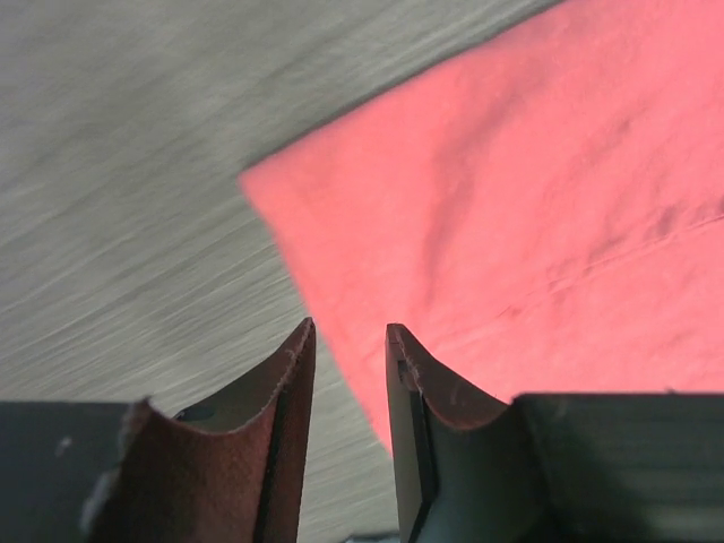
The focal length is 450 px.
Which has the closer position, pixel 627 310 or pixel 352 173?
pixel 352 173

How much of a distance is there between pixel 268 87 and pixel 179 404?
19.0 centimetres

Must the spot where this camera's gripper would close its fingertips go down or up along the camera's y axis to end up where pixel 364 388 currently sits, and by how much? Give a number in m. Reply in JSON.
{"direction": "down", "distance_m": 0.049}

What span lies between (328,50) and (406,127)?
0.05m

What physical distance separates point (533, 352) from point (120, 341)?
0.770 ft

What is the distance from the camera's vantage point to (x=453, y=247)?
0.23 meters

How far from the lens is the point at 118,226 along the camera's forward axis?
0.23 meters

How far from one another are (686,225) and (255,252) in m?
0.22

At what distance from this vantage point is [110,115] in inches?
8.22

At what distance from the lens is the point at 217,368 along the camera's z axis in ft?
0.85

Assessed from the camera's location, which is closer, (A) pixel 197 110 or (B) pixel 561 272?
(A) pixel 197 110

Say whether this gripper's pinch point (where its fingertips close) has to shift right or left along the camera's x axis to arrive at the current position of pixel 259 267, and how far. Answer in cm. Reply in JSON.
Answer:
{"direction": "left", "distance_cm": 5.1}

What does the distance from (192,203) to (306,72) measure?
0.278 ft

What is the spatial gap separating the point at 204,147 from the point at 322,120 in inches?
2.33

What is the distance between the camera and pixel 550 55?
0.631ft

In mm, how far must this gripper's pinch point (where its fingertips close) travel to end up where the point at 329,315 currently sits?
95

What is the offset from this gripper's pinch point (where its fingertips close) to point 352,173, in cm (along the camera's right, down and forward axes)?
(-0.2, -6.7, 6.5)

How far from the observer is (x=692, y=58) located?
19.1cm

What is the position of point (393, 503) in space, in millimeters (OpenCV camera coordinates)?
(20, 152, 291)

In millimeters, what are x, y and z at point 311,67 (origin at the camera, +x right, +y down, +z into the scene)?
(-23, -93, 198)

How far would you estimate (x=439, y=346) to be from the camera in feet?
0.81

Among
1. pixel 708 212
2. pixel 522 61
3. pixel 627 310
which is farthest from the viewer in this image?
pixel 627 310

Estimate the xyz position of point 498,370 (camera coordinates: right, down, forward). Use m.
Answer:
(0.077, 0.055, 0.252)

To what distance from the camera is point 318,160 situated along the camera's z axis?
21.3 centimetres

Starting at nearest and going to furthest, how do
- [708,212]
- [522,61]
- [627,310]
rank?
[522,61] → [708,212] → [627,310]

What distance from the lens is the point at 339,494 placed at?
0.29 metres
